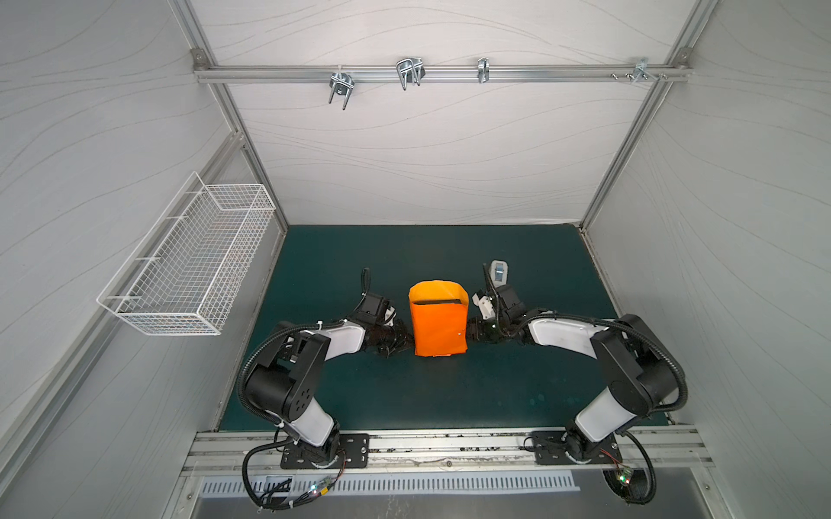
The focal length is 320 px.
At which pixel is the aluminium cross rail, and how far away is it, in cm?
(659, 72), 82.9 cm
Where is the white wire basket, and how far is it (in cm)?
(188, 272), 70.3 cm
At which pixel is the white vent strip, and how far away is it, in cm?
(508, 482), 71.6 cm
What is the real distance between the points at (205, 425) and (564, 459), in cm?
89.5
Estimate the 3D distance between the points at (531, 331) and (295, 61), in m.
0.888
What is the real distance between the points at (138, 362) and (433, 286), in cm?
63.7
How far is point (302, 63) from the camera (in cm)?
83.2
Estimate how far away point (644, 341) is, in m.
0.459
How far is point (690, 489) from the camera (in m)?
0.717
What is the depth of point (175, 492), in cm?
70.6
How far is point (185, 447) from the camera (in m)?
0.755
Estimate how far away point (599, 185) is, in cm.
114.8
